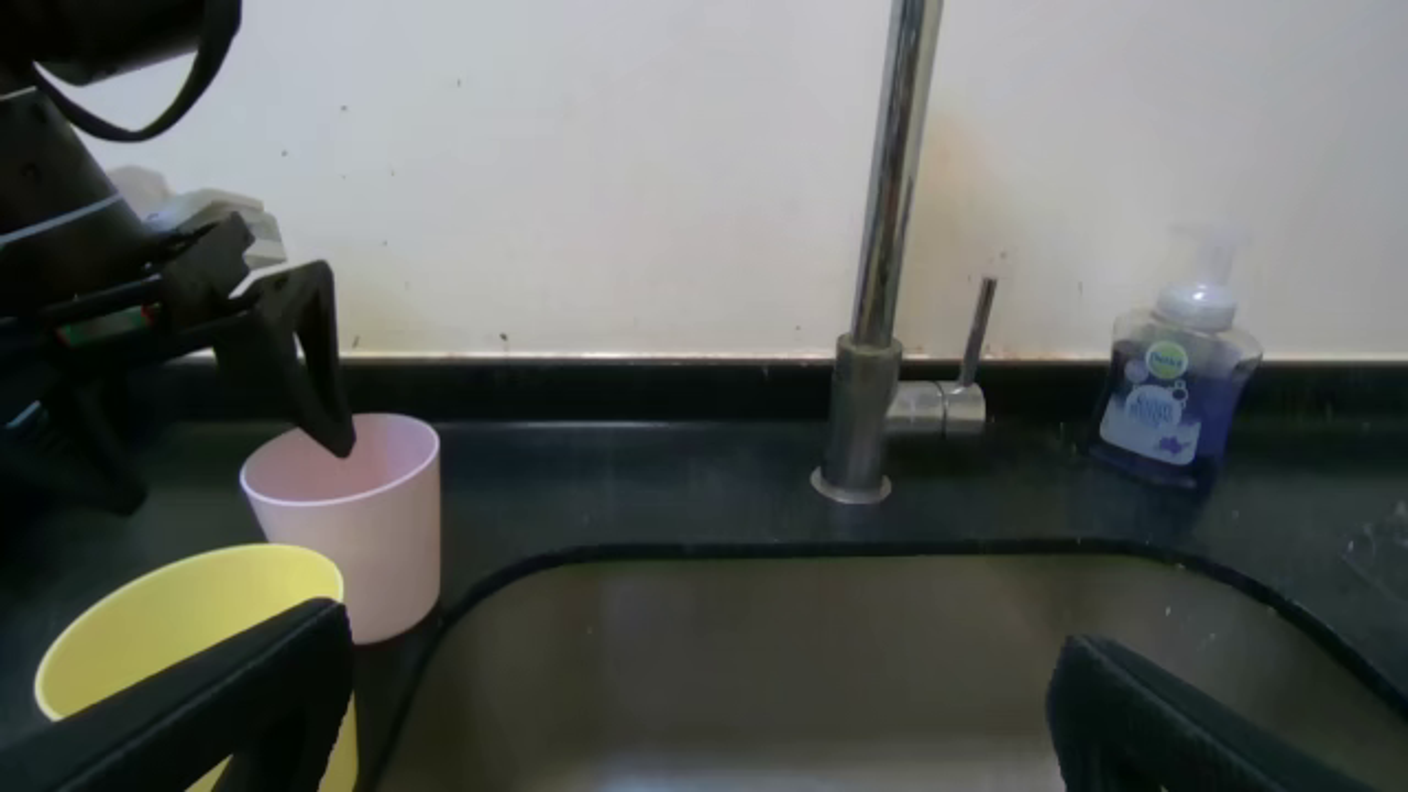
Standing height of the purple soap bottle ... 0.12 m.
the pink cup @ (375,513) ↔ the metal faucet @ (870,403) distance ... 0.26 m.
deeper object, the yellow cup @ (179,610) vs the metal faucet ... The metal faucet.
